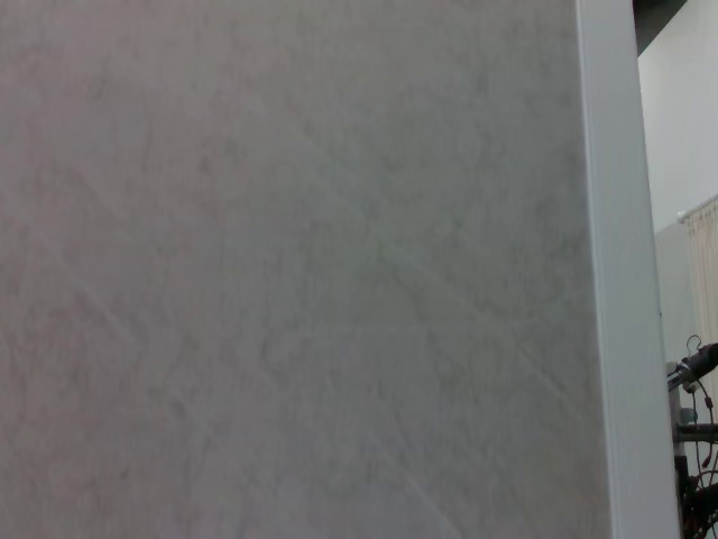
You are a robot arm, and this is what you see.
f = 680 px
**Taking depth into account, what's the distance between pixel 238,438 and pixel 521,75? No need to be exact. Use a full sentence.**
In the real scene, pixel 238,438 and pixel 521,75 are separated by 0.45 m, point to point.

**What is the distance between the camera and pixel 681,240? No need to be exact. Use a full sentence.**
The distance between the lens and pixel 681,240 is 4.25 m.

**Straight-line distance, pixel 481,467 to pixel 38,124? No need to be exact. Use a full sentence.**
Between pixel 481,467 and pixel 38,124, the distance is 0.52 m.

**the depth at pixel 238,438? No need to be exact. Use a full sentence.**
The estimated depth of pixel 238,438 from the camera is 0.60 m.

